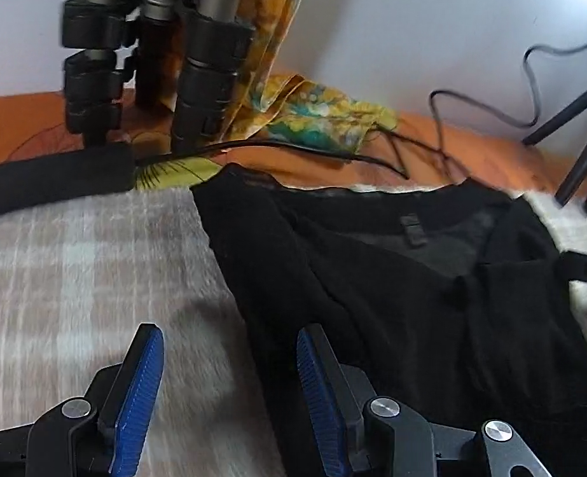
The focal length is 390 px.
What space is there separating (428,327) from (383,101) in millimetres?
184

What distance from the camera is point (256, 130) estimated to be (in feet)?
0.668

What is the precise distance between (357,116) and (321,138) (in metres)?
0.049

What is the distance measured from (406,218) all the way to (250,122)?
9.8cm

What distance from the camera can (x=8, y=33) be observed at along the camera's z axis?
0.460 ft

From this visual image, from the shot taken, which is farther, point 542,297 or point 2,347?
point 542,297

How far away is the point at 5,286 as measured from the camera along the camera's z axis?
114 mm

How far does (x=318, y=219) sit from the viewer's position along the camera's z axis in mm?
181

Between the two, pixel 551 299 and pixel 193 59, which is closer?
pixel 193 59

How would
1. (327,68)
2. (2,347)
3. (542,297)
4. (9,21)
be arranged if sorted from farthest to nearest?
(327,68) > (542,297) > (9,21) > (2,347)

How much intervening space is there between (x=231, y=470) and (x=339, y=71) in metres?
0.238

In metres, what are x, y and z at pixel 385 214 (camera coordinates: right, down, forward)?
(0.049, -0.013, 0.201)

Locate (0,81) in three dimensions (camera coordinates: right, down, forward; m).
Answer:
(-0.163, -0.090, 0.160)

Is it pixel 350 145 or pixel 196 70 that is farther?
pixel 350 145

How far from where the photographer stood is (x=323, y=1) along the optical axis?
0.650 feet

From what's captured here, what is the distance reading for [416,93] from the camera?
0.920 feet

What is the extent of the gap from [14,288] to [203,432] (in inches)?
3.39

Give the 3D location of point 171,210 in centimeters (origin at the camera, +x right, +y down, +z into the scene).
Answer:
(-5.2, -1.2, 16.1)

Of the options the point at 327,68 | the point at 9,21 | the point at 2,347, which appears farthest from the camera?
the point at 327,68

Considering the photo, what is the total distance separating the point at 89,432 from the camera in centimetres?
6.6

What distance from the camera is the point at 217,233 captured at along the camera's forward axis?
153mm

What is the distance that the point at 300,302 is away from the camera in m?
0.139

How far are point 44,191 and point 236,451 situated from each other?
0.128m
